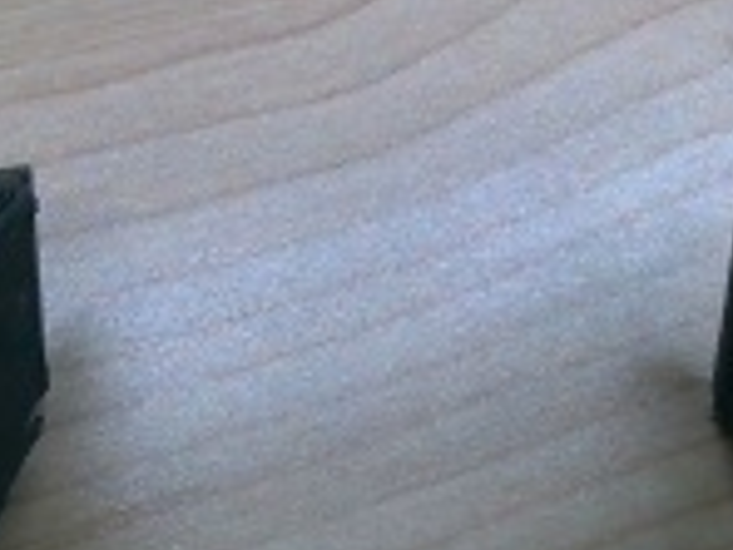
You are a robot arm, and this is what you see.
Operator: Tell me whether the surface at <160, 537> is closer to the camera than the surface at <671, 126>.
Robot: yes
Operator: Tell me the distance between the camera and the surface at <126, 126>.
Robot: From the viewpoint of this photo, the surface at <126, 126> is 121 mm away.
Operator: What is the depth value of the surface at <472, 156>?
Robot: Relative to the camera, the surface at <472, 156> sits at a depth of 123 mm.
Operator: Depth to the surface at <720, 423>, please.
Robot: The distance between the camera and the surface at <720, 423> comes out to 112 mm.
